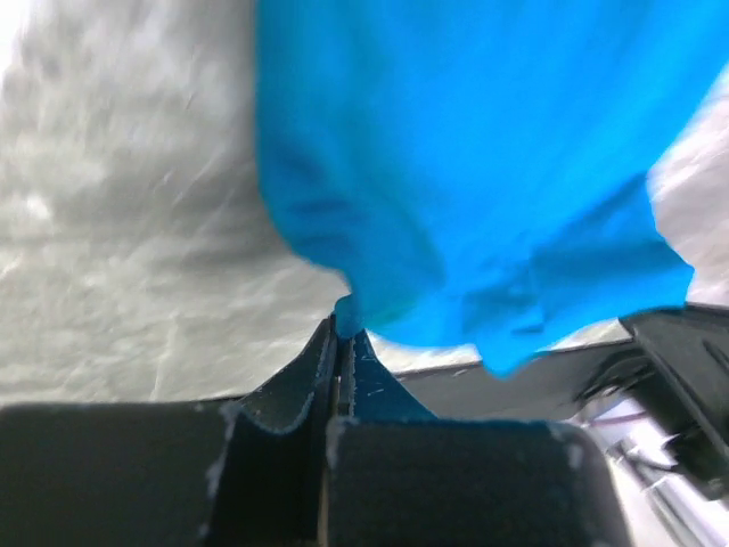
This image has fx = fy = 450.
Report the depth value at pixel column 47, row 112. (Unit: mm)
109 millimetres
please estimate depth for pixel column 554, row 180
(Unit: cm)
20.3 centimetres
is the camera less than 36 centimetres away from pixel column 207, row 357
yes
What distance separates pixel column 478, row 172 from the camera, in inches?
7.1 inches
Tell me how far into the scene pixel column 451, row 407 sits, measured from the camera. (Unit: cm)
34.0 centimetres
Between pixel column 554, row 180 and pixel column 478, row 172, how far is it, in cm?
4.6 centimetres
